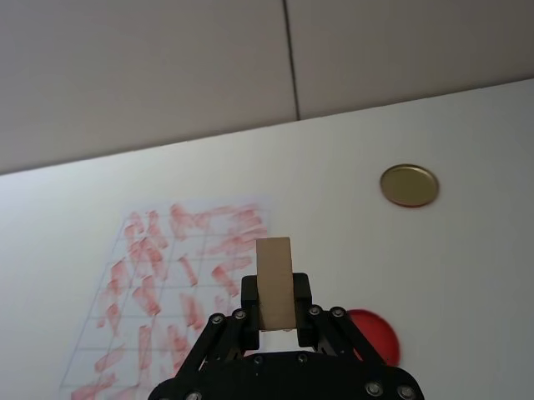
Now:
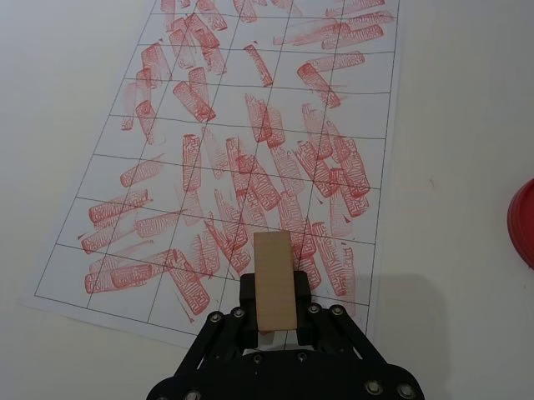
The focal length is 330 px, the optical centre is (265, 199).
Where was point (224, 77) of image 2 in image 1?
[166, 282]
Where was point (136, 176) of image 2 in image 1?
[106, 363]
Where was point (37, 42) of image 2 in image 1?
[38, 266]
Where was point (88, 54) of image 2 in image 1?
[74, 273]
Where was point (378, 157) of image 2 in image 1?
hidden
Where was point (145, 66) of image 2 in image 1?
[113, 278]
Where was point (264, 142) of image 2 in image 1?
[192, 326]
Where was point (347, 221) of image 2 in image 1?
hidden
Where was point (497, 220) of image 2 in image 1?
hidden
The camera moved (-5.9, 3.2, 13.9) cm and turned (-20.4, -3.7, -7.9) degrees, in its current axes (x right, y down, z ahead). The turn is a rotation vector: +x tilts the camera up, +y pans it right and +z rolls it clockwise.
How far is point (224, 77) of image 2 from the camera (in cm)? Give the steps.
Match in image 1: (166, 282)
Lens distortion: small
With the camera's turn undone = (166, 282) rotated by (20.4, 3.7, 7.9) degrees = (188, 150)
Parallax in y = 150 - 77 = 73 px
Pixels from centre = 150 - 199 = -49 px
Depth = (focal length × move down - pixels from centre × move ahead) / parallax = (330 × 3.2 - (-49) × 13.9) / 73 = (1056 - (-681.1)) / 73 = 1737.1 / 73 = 23.8 cm
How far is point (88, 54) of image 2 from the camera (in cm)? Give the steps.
Match in image 1: (74, 273)
Lens distortion: small
With the camera's turn undone = (74, 273) rotated by (20.4, 3.7, 7.9) degrees = (102, 129)
Parallax in y = 129 - 54 = 75 px
Pixels from centre = 129 - 199 = -70 px
Depth = (focal length × move down - pixels from centre × move ahead) / parallax = (330 × 3.2 - (-70) × 13.9) / 75 = (1056 - (-973)) / 75 = 2029 / 75 = 27.1 cm
